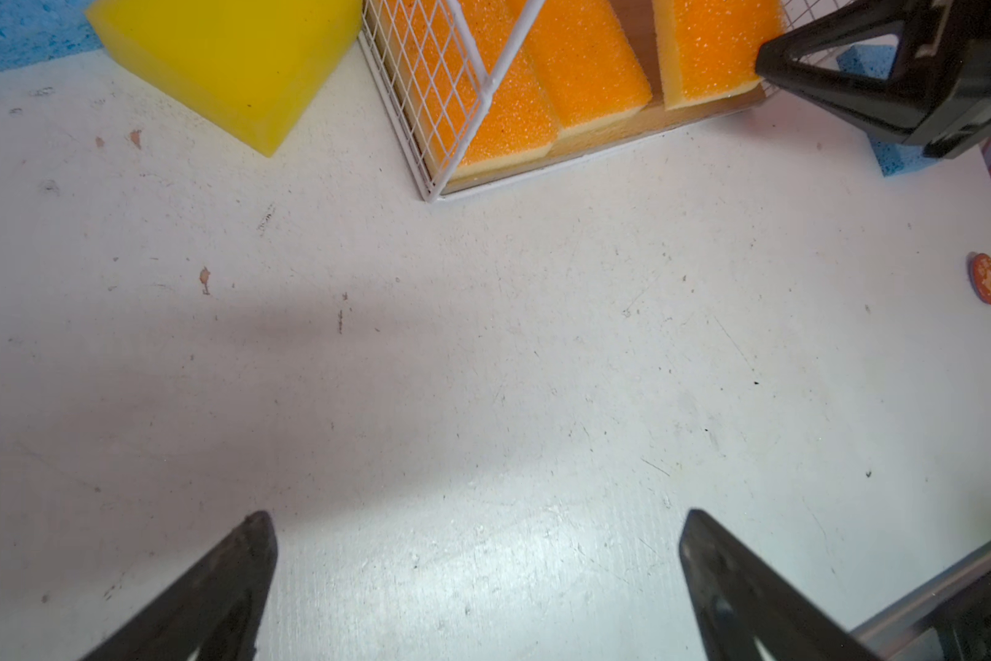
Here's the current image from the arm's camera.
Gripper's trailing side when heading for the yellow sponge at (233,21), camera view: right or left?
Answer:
right
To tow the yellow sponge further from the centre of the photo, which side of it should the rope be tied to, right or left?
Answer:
left
